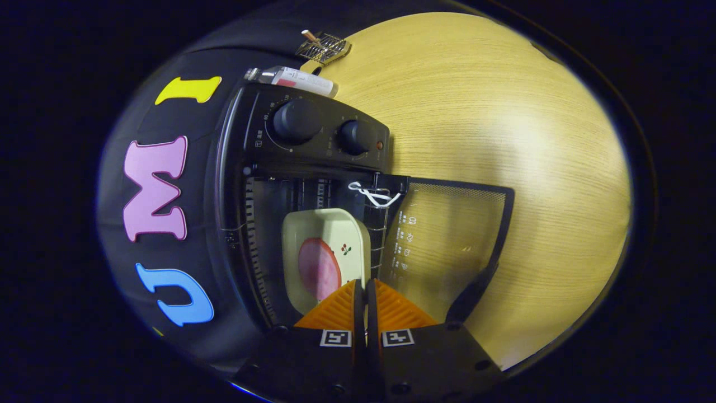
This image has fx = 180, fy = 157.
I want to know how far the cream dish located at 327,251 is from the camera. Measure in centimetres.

18.3cm or so.

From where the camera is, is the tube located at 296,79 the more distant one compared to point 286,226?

yes

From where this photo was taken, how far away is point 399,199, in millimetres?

Approximately 184mm.

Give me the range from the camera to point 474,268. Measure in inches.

The depth is 6.7in.

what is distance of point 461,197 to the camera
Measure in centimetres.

It's roughly 18.0cm from the lens.

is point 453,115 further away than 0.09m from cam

yes

